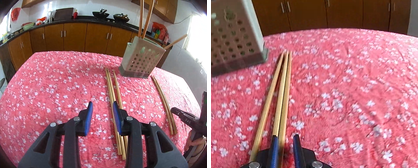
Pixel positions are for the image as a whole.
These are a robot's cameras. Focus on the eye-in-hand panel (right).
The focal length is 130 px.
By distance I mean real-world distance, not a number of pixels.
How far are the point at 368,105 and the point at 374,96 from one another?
1.8 centimetres

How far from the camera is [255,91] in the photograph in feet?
0.59

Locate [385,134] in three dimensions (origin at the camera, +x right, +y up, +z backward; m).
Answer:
(0.082, -0.051, -0.127)

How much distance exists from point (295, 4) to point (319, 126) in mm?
1275

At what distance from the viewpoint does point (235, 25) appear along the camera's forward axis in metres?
0.17

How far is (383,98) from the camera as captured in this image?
0.540 feet

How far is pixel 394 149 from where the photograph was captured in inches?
4.48

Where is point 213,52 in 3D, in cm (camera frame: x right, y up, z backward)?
(-17.6, 6.7, -19.0)

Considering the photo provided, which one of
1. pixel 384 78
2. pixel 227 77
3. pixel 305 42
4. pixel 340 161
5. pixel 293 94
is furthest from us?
pixel 305 42

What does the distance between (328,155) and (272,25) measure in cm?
134.2

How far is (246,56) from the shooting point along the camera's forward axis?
0.711 ft

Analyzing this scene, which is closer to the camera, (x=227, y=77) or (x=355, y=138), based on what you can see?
(x=355, y=138)

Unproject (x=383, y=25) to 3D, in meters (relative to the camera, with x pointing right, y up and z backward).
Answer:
(0.859, 0.719, -1.365)

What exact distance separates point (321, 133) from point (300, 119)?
2.9cm

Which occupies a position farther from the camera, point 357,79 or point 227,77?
point 227,77

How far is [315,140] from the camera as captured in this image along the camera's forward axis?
127mm

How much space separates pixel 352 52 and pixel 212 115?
0.26m

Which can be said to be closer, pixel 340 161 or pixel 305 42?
pixel 340 161

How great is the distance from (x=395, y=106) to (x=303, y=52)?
182mm

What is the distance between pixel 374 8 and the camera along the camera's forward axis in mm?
1216

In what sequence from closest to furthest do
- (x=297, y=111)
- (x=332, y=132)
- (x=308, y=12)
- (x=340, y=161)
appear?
1. (x=340, y=161)
2. (x=332, y=132)
3. (x=297, y=111)
4. (x=308, y=12)

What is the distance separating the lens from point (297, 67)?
0.22 m

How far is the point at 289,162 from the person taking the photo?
110 millimetres
